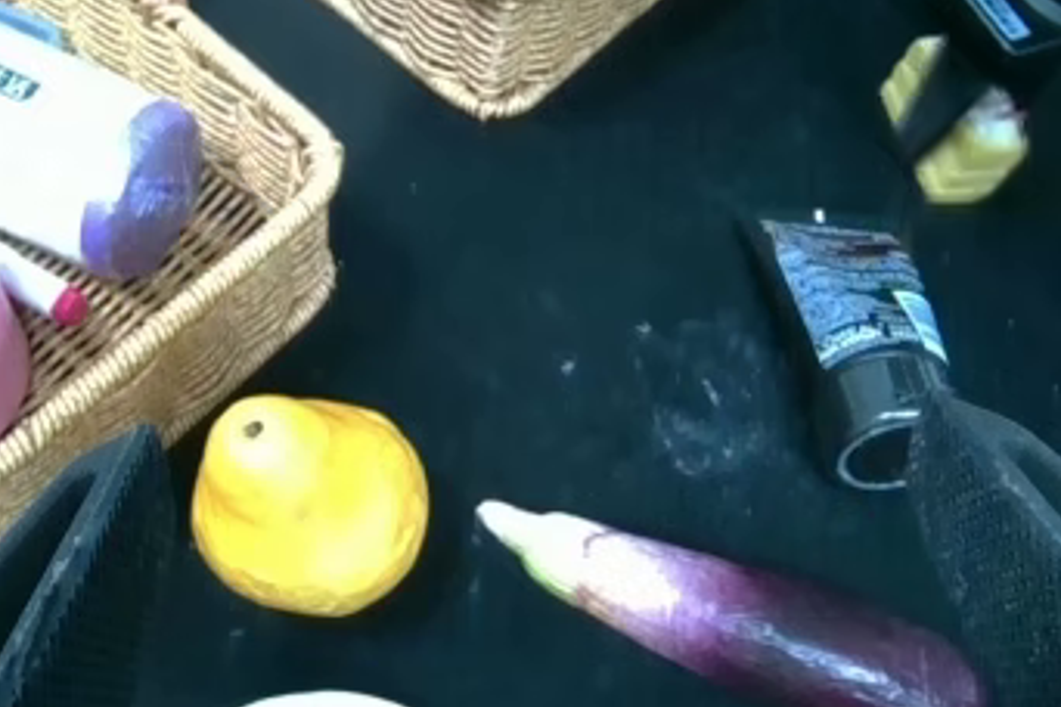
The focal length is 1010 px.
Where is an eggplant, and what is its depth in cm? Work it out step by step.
Position in the image: (798, 646)
Opposite edges: (703, 674), (751, 569)
Size in the image = √((751 - 703)² + (674 - 569)²) = 115 px
Real size ≈ 3.7 cm
Depth = focal length · real size / size in the image = 1010 · 3.7 / 115 = 32.5 cm
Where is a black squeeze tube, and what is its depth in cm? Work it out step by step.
Position in the image: (839, 277)
Opposite edges: (796, 362), (931, 317)
Size in the image = √((931 - 796)² + (362 - 317)²) = 142 px
Real size ≈ 5.1 cm
Depth = focal length · real size / size in the image = 1010 · 5.1 / 142 = 36.3 cm
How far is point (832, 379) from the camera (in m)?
0.356
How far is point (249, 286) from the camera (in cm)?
31.7
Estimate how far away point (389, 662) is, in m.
0.329
